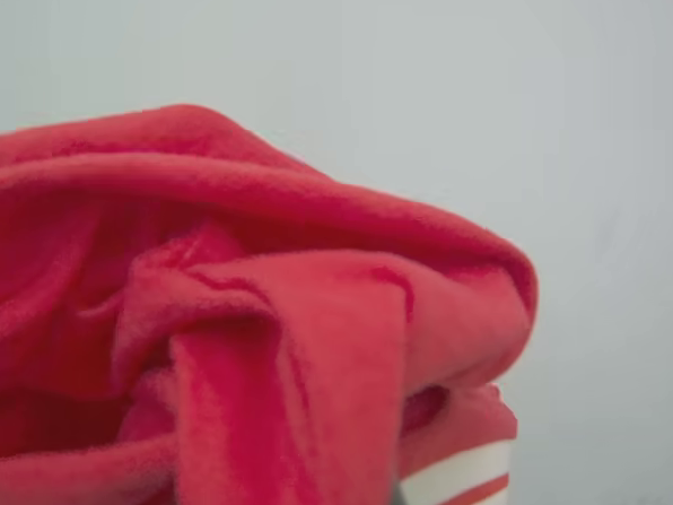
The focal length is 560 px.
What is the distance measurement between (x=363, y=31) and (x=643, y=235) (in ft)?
0.993

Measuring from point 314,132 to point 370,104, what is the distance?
6.5 centimetres

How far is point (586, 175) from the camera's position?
1.583 ft

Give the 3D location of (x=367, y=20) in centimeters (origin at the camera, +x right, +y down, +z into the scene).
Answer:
(2.6, -20.9, 51.5)

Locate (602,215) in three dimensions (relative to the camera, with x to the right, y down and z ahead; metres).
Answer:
(0.225, -0.032, 0.486)

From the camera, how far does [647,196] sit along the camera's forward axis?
1.539 ft

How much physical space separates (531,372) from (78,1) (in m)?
0.636

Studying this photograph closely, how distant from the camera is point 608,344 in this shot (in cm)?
51.4

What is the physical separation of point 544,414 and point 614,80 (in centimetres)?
31.4

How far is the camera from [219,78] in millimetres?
586

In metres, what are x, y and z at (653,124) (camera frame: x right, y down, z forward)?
(0.249, -0.101, 0.454)

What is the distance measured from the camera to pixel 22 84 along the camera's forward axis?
2.272ft

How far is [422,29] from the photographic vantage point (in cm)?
50.0

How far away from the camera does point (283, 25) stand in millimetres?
546

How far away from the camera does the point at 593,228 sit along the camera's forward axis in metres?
0.491

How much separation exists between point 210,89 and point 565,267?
1.304 ft

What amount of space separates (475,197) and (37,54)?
55.1 centimetres

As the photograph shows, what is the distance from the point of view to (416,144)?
52.9 cm
